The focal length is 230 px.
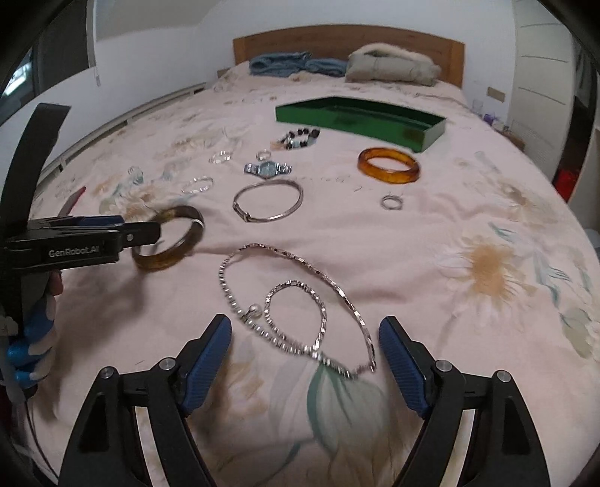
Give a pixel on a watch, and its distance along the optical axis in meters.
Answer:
(268, 169), 0.252 meters

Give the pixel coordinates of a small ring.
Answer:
(392, 202)

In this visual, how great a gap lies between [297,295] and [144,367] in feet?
0.361

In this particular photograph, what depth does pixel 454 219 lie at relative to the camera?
175 mm

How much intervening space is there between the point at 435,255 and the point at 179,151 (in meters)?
0.411

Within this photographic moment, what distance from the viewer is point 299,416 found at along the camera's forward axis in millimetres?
92

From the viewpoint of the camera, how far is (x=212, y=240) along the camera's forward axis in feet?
0.580

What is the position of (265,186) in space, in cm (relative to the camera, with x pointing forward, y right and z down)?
(22.8, -4.1, -7.1)

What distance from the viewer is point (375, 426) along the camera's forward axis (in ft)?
0.276

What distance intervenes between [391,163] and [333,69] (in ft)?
4.456

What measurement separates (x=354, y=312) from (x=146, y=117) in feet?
4.729

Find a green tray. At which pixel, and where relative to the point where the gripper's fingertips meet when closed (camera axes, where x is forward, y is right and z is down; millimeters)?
(356, 120), offset (183, 79, -248)

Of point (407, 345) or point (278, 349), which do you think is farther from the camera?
point (278, 349)

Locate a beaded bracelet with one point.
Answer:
(298, 137)

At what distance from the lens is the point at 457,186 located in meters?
0.214

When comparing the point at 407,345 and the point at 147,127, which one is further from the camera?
the point at 147,127

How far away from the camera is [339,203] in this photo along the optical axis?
198 millimetres

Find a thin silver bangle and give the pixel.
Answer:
(268, 204)

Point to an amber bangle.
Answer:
(388, 167)

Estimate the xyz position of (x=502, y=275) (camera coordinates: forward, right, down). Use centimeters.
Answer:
(12.8, 15.0, 1.5)

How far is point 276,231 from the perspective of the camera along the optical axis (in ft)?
0.586

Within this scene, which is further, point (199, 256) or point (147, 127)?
point (147, 127)

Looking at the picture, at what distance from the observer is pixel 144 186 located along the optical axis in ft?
0.852
